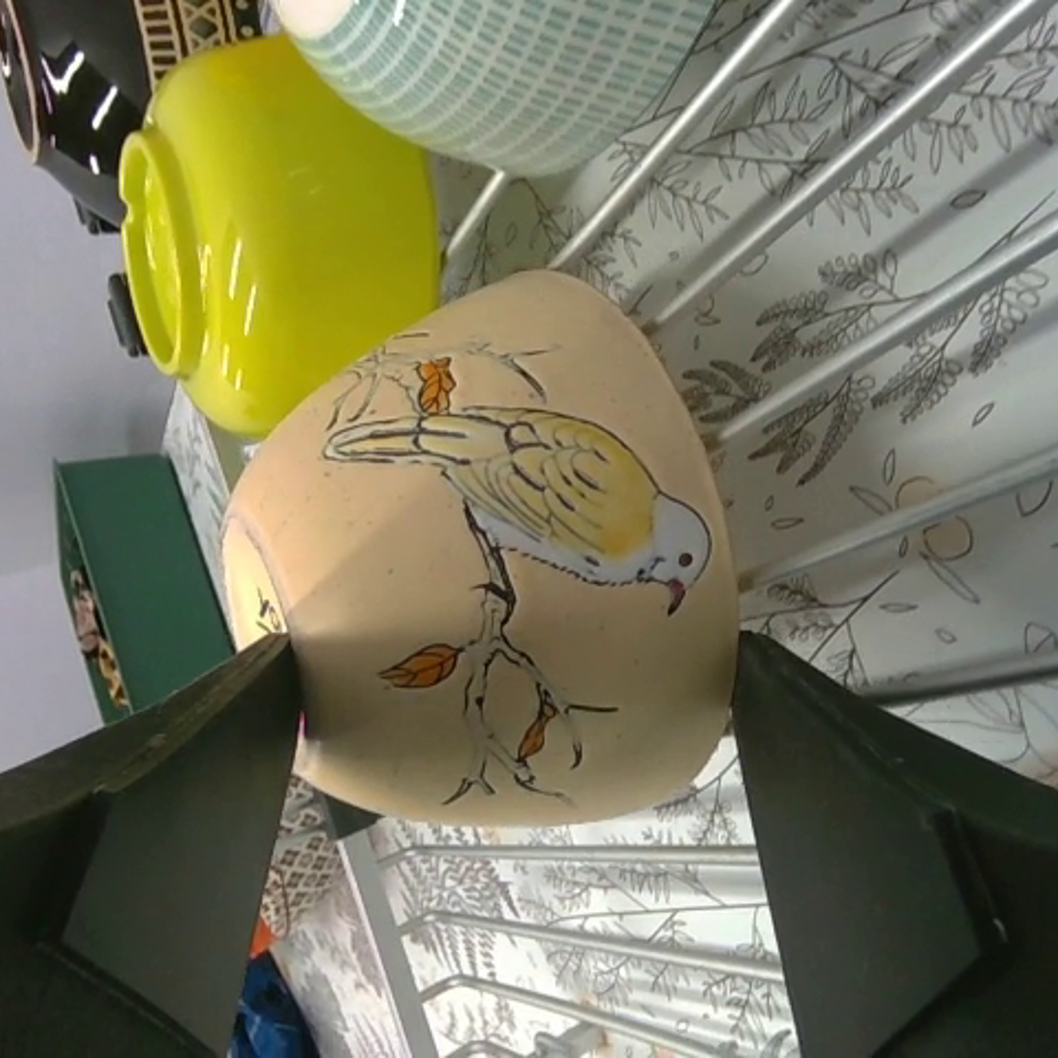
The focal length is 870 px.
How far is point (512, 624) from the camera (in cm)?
12.8
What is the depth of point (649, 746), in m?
0.139
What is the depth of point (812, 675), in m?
0.118
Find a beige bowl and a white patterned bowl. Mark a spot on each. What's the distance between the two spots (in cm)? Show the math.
Beige bowl: at (479, 530), depth: about 12.7 cm
White patterned bowl: at (514, 87), depth: about 12.7 cm
Difference in the image plane: about 6.6 cm
Depth difference = 12.7 - 12.7 = 0.0 cm
Distance = sqrt(difference in the image plane^2 + depth difference^2) = sqrt(6.6^2 + 0.0^2) = 6.6 cm
